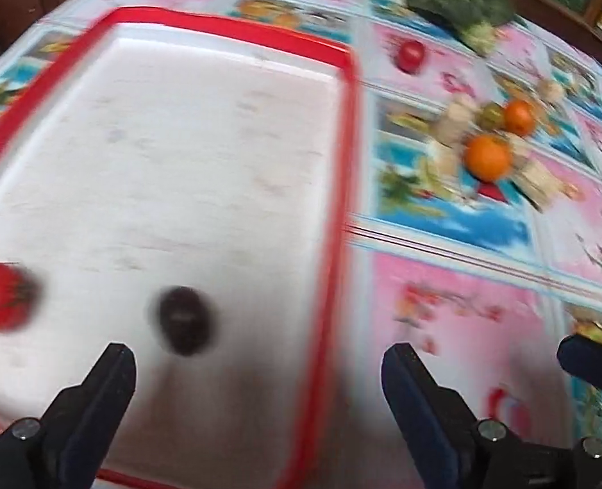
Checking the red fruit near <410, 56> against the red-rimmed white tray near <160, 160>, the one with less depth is the red-rimmed white tray.
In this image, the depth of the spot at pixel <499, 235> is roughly 23.7 cm.
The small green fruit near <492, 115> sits 28.4 cm from the camera.
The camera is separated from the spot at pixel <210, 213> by 19.4 cm.
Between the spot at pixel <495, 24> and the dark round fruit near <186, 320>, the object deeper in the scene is the spot at pixel <495, 24>.
